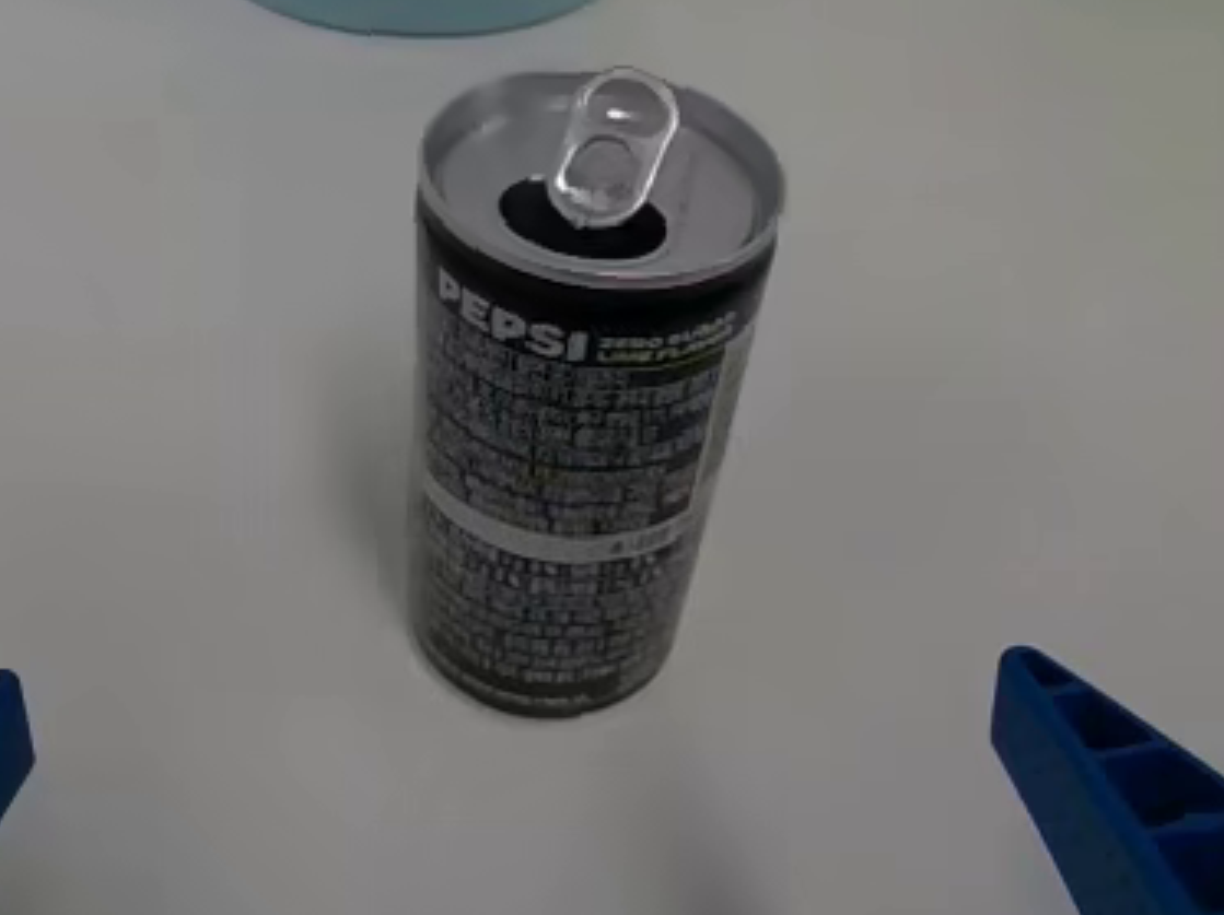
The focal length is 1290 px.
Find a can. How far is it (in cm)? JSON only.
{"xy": [589, 391], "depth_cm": 17.4}
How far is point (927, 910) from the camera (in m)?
0.19
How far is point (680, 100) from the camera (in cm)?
19.5
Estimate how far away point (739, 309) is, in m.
0.18
